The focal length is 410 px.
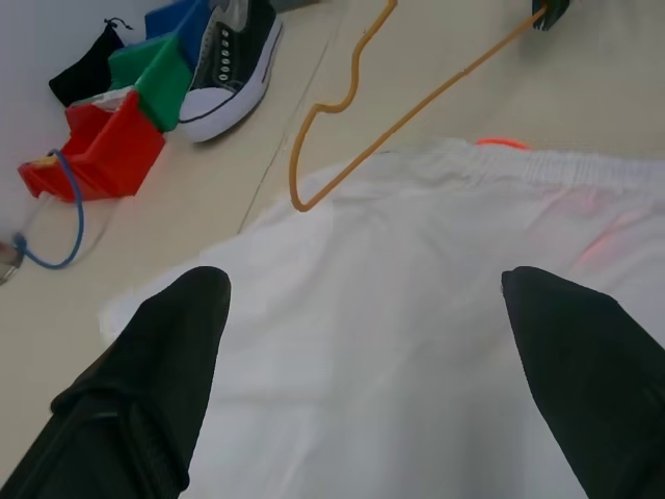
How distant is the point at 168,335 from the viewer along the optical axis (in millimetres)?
69

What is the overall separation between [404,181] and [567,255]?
129mm

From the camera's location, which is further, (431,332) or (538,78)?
(538,78)

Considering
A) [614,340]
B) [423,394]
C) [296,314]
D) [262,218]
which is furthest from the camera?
[262,218]

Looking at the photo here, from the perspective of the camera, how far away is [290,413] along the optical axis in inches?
10.27

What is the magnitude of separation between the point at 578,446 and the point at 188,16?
2.283 ft

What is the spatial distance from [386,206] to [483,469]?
185mm

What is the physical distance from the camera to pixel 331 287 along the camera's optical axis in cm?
29.9

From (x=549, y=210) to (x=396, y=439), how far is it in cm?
17.3

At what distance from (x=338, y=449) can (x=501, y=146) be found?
0.24m

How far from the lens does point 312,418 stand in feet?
0.83

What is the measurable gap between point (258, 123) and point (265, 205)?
14.5 centimetres

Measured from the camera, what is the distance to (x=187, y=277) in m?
0.09

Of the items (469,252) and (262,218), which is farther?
(262,218)

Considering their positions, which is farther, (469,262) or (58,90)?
(58,90)

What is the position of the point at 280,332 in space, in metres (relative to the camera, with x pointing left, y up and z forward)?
(0.037, -0.057, 0.296)

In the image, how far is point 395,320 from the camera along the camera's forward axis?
26.5cm

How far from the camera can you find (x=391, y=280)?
0.924 feet

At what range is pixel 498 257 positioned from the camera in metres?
0.26

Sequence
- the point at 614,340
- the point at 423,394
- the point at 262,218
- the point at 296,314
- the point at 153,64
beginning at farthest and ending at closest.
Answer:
the point at 153,64 → the point at 262,218 → the point at 296,314 → the point at 423,394 → the point at 614,340

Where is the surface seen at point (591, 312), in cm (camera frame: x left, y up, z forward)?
(-4.7, -1.1, 7.3)

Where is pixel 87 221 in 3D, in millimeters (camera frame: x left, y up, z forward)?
(307, 39, 514)

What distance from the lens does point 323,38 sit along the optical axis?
547 millimetres
